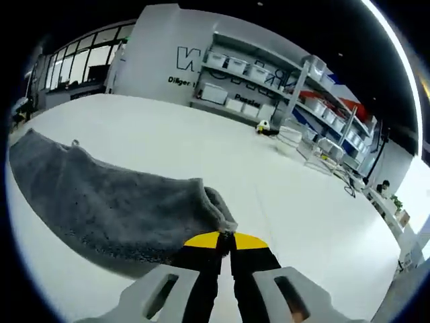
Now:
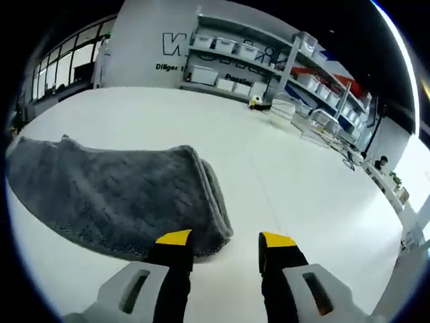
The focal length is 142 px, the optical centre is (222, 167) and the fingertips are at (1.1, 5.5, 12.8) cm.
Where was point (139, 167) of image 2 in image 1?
[149, 190]
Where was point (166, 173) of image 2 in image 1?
[176, 201]
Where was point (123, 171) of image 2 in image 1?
[134, 192]
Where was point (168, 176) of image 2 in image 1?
[177, 204]
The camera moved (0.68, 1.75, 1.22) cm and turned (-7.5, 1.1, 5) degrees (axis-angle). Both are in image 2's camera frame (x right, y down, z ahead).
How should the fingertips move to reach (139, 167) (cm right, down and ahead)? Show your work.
In image 1: (149, 190)
Lens distortion: too large to triangulate
Depth ≈ 17.4 cm
Right of the camera ≈ -11.6 cm
Down from the camera ≈ -0.1 cm
Offset = (right, down, depth) - fingertips = (-11.6, -0.1, 17.4) - (1.1, 5.5, 12.8) = (-12.7, -5.6, 4.6) cm
Between the fingers? no
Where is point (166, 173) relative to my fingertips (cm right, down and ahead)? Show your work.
In image 1: (176, 201)
Lens distortion: too large to triangulate
Depth ≈ 18.0 cm
Right of the camera ≈ -7.4 cm
Down from the camera ≈ 0.8 cm
Offset = (right, down, depth) - fingertips = (-7.4, 0.8, 18.0) - (1.1, 5.5, 12.8) = (-8.5, -4.7, 5.2) cm
Between the fingers? no
